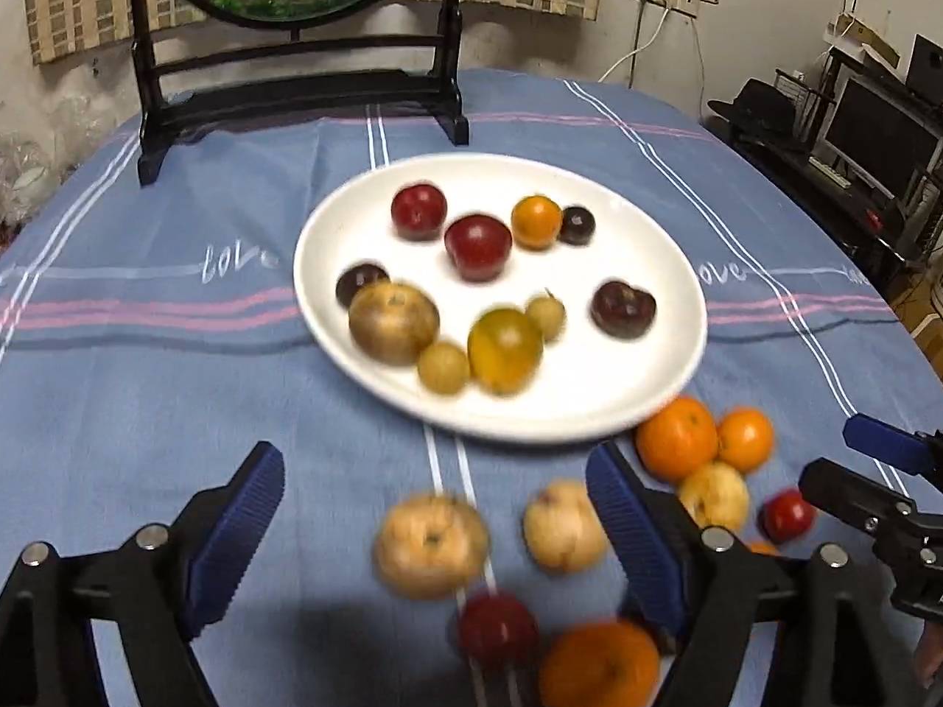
depth check: moving the small orange fruit at pixel (746, 434) to the black stand at pixel (435, 91), does it go closer to the camera or farther from it? Farther
In the image, should the white plate at pixel (594, 384) move up or down to reach the black stand at pixel (435, 91)? Up
Which direction, right or left, gets the yellow-brown round fruit at pixel (394, 320) over to the white plate at pixel (594, 384)? Right
